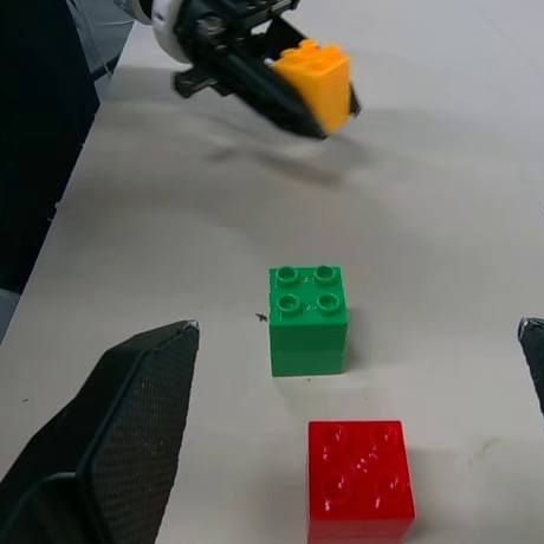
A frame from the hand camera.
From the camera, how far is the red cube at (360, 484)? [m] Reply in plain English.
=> Roughly 0.14 metres.
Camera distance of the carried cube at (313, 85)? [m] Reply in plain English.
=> Roughly 0.26 metres.
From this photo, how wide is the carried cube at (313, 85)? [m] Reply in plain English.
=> Around 0.05 metres across.
